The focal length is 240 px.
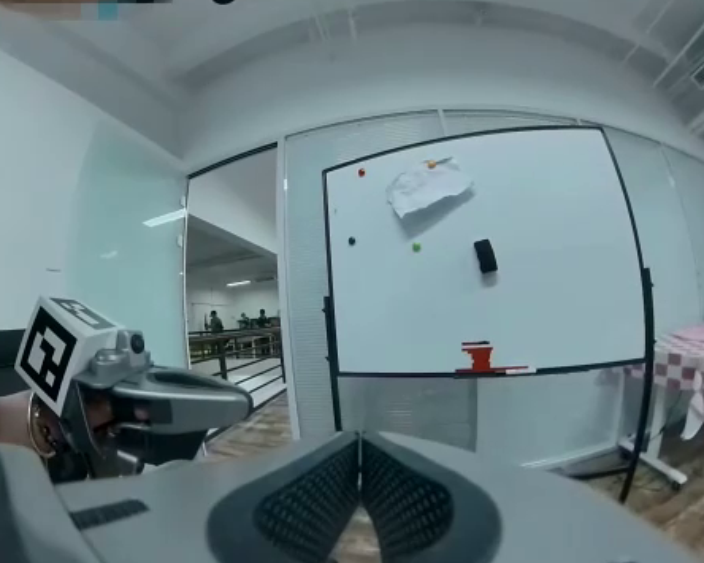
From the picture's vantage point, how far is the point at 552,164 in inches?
26.73

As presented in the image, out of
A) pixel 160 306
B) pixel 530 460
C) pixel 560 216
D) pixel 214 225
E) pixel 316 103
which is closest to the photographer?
pixel 560 216

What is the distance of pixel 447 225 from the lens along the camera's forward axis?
809mm

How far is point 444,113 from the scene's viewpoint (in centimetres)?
141.0

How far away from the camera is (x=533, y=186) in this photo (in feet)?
2.302

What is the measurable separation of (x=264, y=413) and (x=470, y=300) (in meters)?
2.531

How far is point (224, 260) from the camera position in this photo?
2.679 metres

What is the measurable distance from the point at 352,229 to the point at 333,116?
1.079 meters

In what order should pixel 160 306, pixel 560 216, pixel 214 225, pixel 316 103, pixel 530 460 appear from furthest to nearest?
pixel 214 225 > pixel 316 103 > pixel 160 306 > pixel 530 460 > pixel 560 216

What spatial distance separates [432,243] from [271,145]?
1414mm

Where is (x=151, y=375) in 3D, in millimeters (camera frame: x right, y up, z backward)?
(-207, -88, -190)

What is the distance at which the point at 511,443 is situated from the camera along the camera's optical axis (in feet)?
3.342

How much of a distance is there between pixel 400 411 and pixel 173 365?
1541mm

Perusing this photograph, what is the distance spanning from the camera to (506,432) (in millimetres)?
1037

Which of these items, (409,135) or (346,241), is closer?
(346,241)

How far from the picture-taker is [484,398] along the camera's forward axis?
1.099 m

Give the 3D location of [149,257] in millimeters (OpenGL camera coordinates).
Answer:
(-1346, 200, -1340)

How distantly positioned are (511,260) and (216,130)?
2203 mm

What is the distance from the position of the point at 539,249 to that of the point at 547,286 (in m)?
0.124

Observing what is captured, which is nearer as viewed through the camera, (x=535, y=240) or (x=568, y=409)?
(x=535, y=240)

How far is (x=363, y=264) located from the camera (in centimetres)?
91.4

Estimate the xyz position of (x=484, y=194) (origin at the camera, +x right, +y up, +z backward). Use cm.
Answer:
(46.2, 32.0, -77.0)

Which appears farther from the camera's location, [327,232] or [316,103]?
[316,103]
